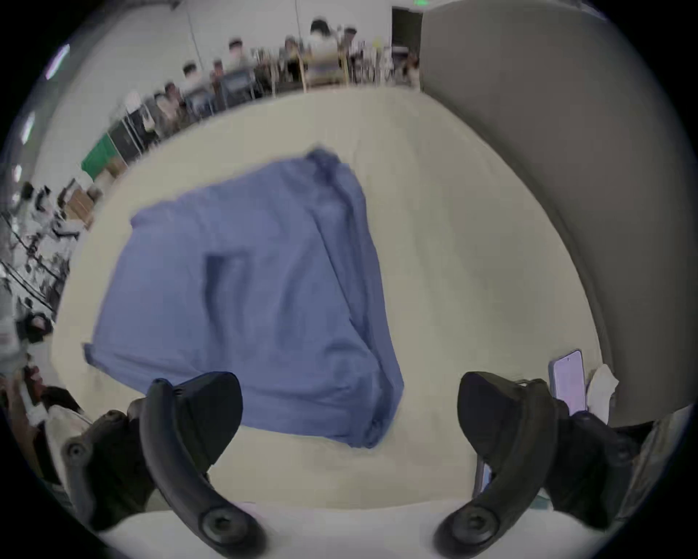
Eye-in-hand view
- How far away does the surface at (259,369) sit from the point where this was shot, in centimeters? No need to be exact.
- Approximately 21 cm.
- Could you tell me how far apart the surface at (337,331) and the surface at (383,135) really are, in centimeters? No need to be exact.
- Approximately 48 cm.
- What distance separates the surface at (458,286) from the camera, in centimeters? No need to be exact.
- Approximately 24 cm.
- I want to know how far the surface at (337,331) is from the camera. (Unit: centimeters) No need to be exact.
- Approximately 23 cm.
